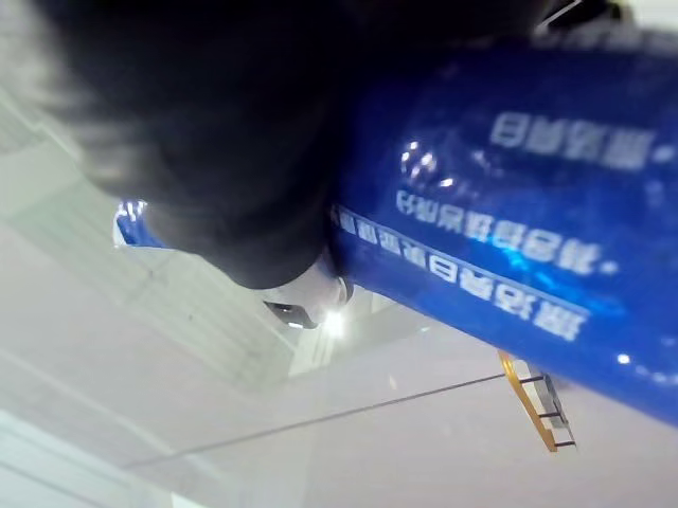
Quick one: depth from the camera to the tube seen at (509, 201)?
2.3 inches

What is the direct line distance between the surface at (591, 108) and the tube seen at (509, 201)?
0.7 inches

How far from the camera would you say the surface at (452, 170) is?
2.4 inches

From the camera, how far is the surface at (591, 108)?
1.9 inches

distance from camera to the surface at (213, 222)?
2.5 inches

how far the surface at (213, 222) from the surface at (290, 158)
0.8 inches

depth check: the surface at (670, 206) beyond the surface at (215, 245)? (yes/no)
no

